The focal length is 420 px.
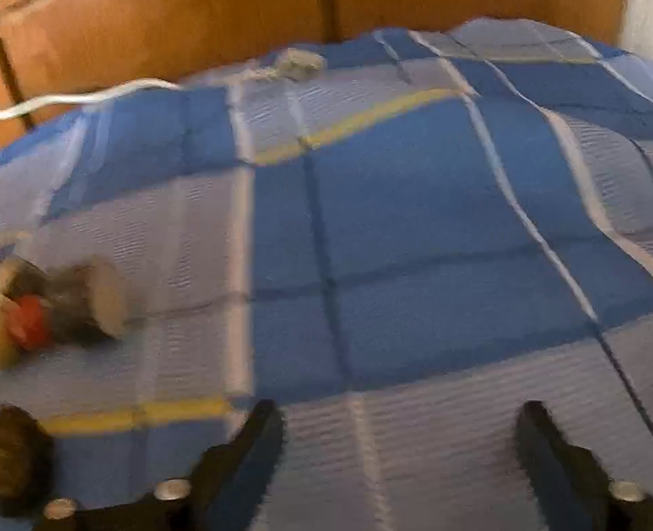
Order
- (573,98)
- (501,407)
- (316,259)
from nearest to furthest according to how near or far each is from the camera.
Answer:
1. (501,407)
2. (316,259)
3. (573,98)

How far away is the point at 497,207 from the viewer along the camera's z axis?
18.1 centimetres

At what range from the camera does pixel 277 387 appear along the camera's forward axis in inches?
5.26

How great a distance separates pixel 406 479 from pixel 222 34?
43.1cm

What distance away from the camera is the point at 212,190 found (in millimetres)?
224

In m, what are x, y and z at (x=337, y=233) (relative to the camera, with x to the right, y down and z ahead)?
(0.004, -0.014, 0.184)

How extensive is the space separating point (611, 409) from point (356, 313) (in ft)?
0.315

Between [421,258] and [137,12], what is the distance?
0.400 m

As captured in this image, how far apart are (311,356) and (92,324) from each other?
8.7cm

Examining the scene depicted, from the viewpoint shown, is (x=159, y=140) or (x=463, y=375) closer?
(x=463, y=375)

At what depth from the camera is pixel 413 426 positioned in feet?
0.382

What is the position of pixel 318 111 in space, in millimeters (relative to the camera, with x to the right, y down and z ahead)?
(-7, -90, 234)

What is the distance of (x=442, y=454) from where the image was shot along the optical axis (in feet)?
0.355

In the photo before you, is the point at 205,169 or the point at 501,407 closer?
the point at 501,407

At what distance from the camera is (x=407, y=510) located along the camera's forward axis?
0.098 meters

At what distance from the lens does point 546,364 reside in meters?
0.122

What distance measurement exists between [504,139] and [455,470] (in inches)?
6.25

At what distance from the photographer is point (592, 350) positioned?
121 millimetres

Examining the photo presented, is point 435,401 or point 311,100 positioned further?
point 311,100

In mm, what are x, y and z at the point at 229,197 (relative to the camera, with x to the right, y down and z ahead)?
(-52, -36, 217)

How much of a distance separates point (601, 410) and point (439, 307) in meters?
0.068

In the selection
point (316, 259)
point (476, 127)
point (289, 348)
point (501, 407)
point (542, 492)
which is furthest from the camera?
point (476, 127)

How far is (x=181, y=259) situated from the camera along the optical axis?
0.620 ft
